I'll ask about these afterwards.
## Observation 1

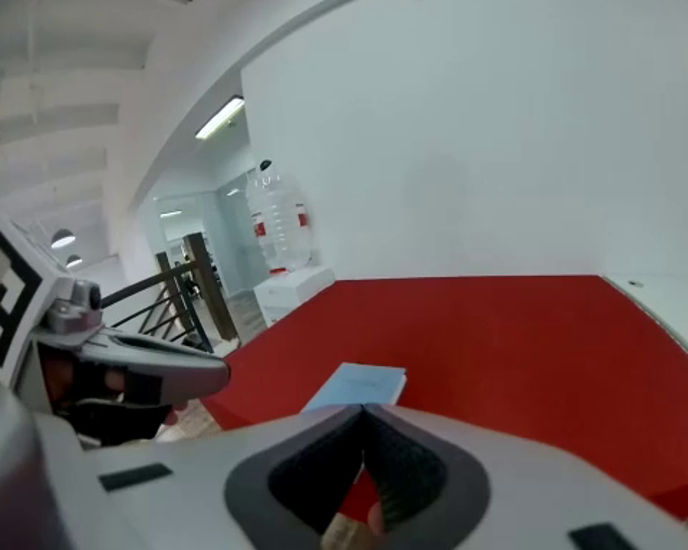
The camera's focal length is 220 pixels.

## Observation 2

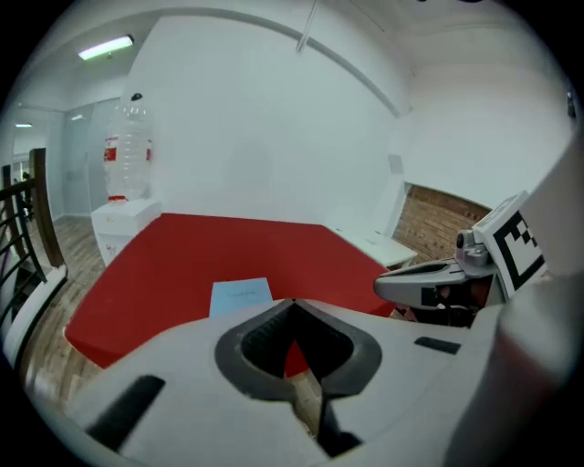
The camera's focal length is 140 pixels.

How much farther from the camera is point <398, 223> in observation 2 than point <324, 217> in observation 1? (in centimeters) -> 37.1 cm
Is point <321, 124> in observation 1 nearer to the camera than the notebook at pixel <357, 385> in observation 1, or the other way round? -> the notebook at pixel <357, 385> in observation 1
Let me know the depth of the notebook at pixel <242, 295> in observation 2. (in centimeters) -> ~33.8 cm
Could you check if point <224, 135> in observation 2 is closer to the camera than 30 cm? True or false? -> false
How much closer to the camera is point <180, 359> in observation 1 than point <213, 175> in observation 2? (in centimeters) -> 59.8 cm
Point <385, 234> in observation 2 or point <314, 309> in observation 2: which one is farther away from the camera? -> point <385, 234> in observation 2
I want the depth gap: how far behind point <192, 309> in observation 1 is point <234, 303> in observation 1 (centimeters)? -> ~248.0 cm
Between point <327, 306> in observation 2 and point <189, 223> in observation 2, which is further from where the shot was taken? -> point <189, 223> in observation 2
